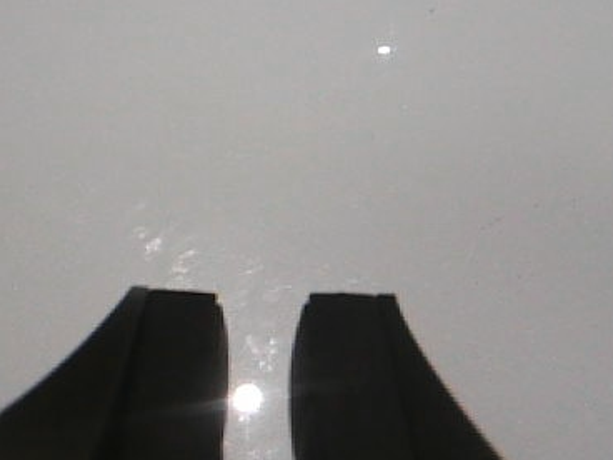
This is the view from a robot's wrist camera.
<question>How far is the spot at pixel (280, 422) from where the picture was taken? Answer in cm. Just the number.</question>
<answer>38.0</answer>
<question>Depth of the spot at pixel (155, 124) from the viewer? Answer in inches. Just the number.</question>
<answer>20.4</answer>
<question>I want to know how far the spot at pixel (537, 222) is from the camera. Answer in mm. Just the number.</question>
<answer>452</answer>
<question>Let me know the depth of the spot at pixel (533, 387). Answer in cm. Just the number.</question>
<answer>38.7</answer>
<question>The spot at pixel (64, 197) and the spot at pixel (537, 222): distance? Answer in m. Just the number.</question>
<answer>0.270</answer>
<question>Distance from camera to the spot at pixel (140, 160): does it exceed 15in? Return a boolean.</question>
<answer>True</answer>
